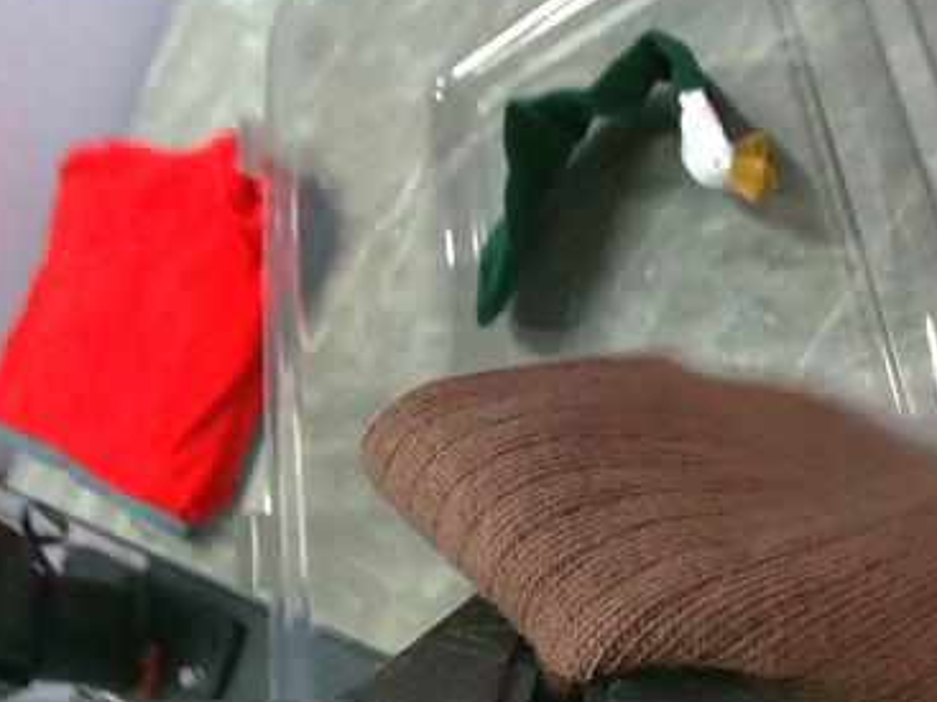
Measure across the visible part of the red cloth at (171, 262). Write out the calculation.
Physical size ≈ 22.1 cm
Endpoints: (97, 476), (214, 138)
Size in the image = sqrt((214 - 97)^2 + (476 - 138)^2) = 358 px
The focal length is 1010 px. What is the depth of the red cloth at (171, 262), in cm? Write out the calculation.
Depth = focal length * physical size / size in the image = 1010 * 22.1 / 358 = 62.3 cm
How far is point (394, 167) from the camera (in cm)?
58.9
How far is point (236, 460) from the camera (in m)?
0.586
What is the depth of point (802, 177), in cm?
42.9
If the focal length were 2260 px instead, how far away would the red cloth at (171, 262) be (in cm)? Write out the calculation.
Depth = focal length * physical size / size in the image = 2260 * 22.1 / 358 = 139.5 cm
